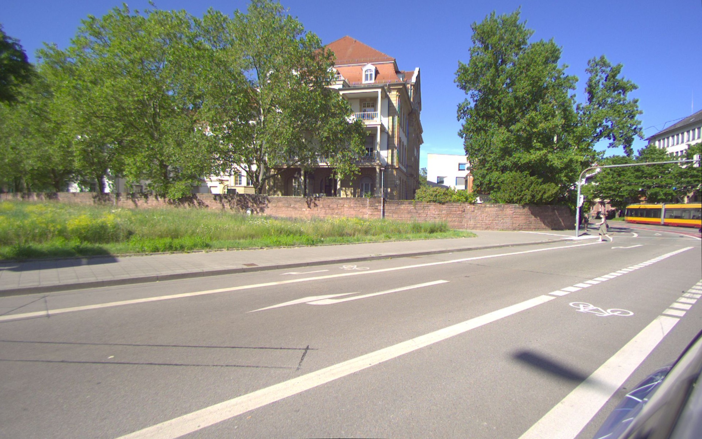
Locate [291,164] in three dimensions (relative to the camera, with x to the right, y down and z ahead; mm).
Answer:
(-6376, -5683, 42293)

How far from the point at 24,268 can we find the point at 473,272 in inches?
418

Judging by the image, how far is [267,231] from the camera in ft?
49.0

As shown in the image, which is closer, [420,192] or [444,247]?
[444,247]

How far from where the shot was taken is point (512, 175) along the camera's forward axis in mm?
32781

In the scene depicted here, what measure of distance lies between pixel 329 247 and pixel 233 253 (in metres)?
3.74

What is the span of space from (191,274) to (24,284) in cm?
293

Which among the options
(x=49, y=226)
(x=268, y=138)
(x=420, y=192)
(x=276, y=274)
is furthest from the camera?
(x=420, y=192)

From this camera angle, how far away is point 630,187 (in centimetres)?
7862

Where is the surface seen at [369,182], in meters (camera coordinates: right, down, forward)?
(2.74, -3.79, 43.40)

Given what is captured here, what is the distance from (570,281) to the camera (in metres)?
8.45

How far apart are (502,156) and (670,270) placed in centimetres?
2850

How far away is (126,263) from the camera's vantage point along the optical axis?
9043mm

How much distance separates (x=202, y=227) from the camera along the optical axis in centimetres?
1384

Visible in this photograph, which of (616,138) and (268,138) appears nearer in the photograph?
(268,138)

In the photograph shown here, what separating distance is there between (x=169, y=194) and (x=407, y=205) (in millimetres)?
21297

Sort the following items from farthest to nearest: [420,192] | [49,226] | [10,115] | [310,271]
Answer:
[10,115] → [420,192] → [49,226] → [310,271]

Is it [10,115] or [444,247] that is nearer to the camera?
[444,247]

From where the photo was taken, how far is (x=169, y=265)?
897cm

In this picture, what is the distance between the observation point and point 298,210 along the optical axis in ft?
103

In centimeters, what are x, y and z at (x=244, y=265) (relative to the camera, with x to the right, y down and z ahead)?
(-268, 126, 949)

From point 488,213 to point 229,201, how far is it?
905 inches

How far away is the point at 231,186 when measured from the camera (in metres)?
69.0
